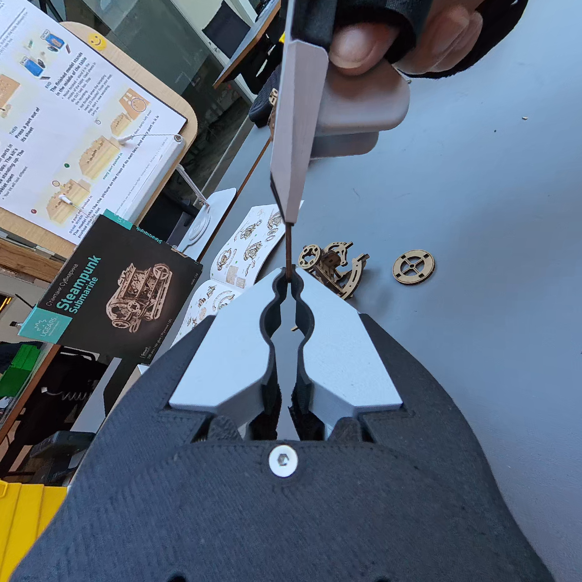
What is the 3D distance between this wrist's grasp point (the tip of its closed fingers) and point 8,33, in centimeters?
57.2

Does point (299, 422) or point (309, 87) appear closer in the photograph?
point (309, 87)

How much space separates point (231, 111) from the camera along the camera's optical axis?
15.920ft

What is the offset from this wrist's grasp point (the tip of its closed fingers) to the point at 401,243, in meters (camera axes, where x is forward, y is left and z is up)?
(0.052, -0.093, 0.025)

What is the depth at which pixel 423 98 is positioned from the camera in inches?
10.54

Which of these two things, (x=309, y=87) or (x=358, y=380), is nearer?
(x=358, y=380)

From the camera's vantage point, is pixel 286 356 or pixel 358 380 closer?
pixel 358 380

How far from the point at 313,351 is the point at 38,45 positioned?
608 mm

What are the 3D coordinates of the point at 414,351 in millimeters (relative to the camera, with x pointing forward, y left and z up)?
(161, -82, -40)

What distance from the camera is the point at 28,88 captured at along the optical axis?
36.0 cm

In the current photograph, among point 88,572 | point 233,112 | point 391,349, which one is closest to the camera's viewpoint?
point 88,572

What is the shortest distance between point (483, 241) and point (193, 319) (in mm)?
358

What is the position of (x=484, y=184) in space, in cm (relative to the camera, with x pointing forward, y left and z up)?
(18.1, -14.4, 7.9)

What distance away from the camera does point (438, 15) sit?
0.10 m

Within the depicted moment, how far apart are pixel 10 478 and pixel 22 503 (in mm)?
2931

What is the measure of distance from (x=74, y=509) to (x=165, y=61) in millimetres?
5189

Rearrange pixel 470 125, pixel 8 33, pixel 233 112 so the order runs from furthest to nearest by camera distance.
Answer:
1. pixel 233 112
2. pixel 8 33
3. pixel 470 125

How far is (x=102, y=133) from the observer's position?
1.303 ft

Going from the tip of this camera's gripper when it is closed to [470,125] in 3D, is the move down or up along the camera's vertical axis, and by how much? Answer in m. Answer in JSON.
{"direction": "up", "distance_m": 0.128}

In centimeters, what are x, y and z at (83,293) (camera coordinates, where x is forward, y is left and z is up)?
(34.7, 29.5, -0.4)

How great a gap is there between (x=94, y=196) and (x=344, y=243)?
42.5cm

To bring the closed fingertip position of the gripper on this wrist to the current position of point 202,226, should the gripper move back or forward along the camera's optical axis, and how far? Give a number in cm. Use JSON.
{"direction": "forward", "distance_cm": 39.2}

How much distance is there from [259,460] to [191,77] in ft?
17.40

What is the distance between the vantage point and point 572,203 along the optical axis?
5.59 inches

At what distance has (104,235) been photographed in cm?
35.1

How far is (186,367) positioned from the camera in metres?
0.07

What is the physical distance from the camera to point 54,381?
1.39 meters
